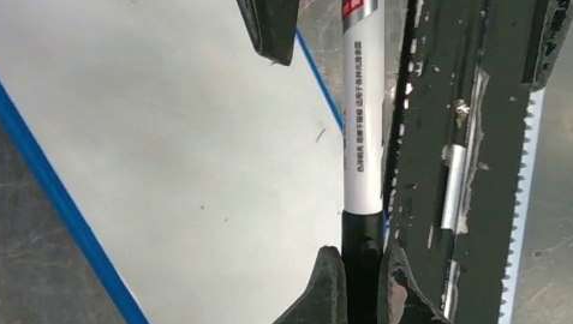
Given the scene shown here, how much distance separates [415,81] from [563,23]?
1.066 feet

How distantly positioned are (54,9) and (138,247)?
103mm

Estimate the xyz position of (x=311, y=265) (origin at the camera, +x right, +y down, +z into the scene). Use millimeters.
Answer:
(16, 63, 315)

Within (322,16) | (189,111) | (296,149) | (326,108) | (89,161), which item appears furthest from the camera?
(322,16)

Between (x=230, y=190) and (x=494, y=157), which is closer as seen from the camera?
(x=230, y=190)

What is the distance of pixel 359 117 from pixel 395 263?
0.04m

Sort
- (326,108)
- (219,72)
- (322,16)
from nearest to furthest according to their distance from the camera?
(219,72), (326,108), (322,16)

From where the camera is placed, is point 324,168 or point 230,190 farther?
point 324,168

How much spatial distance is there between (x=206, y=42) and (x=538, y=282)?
0.34 metres

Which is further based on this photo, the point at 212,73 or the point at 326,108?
the point at 326,108

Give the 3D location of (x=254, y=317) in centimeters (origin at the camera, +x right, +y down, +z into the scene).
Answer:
(-1.6, 8.1, 27.2)

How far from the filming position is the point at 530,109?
42.2 centimetres

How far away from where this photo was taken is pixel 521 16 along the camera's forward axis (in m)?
0.42

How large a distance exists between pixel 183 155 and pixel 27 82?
7.2 centimetres

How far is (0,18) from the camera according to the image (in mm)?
212

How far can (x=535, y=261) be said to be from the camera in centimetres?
42.3

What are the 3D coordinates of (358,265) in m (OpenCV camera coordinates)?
(0.017, 0.025, 0.123)

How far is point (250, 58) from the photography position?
312 mm

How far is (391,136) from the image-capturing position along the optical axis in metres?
0.40

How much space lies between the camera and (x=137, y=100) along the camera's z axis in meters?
0.25

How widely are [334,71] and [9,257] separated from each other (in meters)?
0.25

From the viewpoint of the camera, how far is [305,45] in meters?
0.36

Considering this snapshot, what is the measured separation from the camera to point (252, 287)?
27.7 centimetres
